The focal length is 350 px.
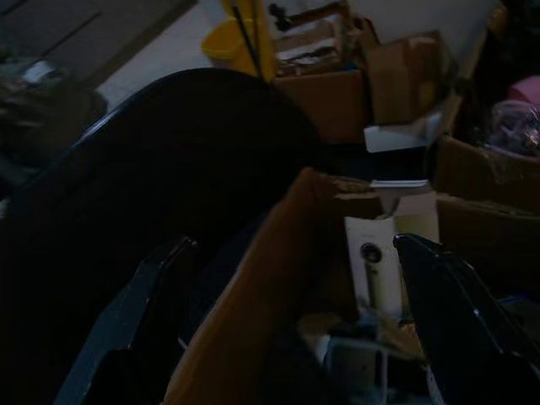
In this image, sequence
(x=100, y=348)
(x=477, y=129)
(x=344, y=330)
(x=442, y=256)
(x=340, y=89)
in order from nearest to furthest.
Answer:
(x=100, y=348)
(x=442, y=256)
(x=344, y=330)
(x=477, y=129)
(x=340, y=89)

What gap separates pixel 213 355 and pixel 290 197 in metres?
0.192

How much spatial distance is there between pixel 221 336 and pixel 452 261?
0.301 metres

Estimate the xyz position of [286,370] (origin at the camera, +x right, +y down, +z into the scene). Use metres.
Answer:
(0.012, 0.163, 0.329)

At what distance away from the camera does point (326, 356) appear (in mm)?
307

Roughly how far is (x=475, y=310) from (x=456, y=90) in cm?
75.8

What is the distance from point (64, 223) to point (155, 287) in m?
0.289

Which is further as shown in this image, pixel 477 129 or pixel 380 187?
pixel 477 129

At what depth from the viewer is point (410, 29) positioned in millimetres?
986

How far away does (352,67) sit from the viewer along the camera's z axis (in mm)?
946

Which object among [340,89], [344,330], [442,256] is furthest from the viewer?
[340,89]

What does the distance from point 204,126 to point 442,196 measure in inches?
10.15

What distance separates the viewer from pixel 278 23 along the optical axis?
1059 mm

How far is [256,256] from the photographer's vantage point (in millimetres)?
373

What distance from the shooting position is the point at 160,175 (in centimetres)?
34.8

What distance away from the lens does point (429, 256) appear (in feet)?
0.300

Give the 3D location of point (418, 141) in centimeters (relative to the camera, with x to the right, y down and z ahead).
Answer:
(40.0, -16.7, 95.1)

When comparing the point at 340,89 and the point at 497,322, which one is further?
the point at 340,89

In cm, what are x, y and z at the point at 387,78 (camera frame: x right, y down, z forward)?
(30.1, -32.5, 91.0)

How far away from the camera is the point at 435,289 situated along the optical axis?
0.282 feet

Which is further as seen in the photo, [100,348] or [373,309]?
[373,309]

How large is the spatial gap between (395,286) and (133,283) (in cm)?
34.5

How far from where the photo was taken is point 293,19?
1.047m
